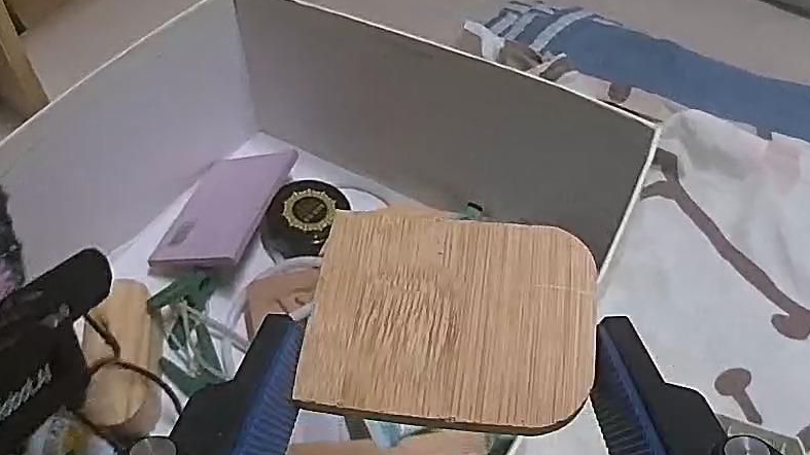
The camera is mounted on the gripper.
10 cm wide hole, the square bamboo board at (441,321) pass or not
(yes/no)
Yes
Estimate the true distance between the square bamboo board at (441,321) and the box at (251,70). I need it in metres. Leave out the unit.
0.317
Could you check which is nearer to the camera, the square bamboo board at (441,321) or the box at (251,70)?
square bamboo board
